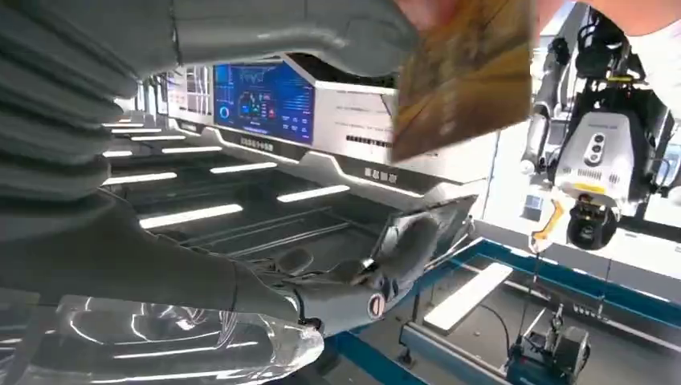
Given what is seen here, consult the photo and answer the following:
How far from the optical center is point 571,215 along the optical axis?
1639 mm

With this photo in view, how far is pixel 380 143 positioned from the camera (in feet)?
18.370

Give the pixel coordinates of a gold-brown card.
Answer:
(465,76)
